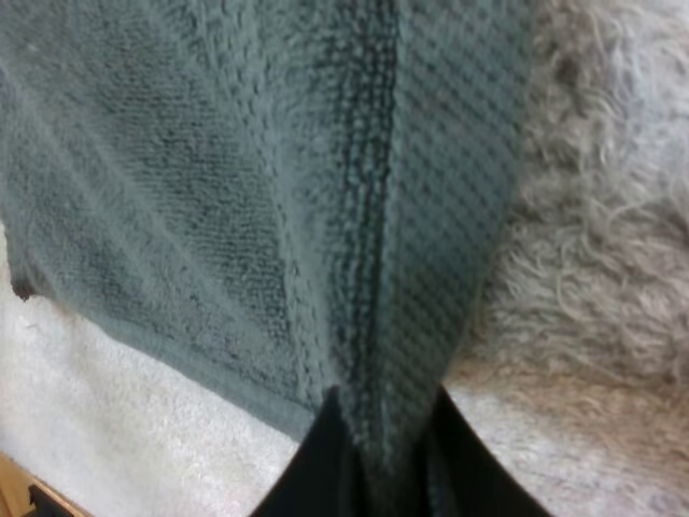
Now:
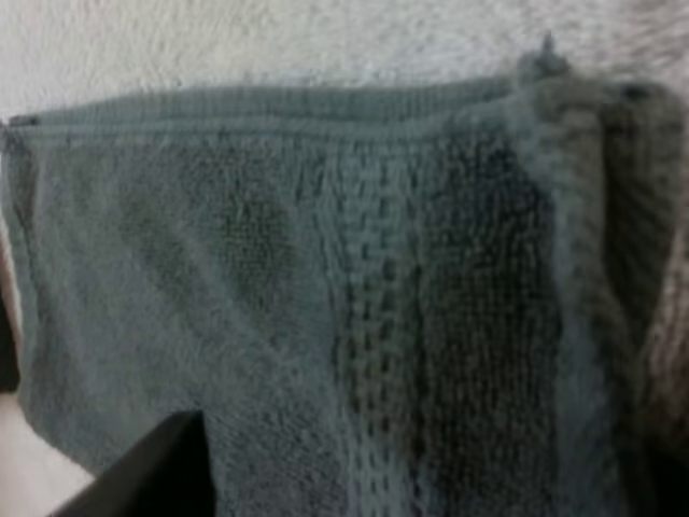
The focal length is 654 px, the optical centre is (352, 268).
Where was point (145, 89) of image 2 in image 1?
out of view
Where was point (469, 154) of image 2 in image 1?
out of view
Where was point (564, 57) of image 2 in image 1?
out of view
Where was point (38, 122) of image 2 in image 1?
out of view
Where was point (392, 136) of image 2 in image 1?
out of view
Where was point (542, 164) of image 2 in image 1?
out of view
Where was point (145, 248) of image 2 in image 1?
out of view
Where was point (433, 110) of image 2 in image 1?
out of view
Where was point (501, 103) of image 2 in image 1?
out of view
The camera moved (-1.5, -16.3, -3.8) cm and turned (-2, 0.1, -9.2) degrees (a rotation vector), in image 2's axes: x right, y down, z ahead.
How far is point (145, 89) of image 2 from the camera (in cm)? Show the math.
Match in image 1: out of view, so can't triangulate
Depth ≈ 17.6 cm
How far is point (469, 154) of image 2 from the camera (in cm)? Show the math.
Match in image 1: out of view, so can't triangulate
Depth ≈ 10.3 cm
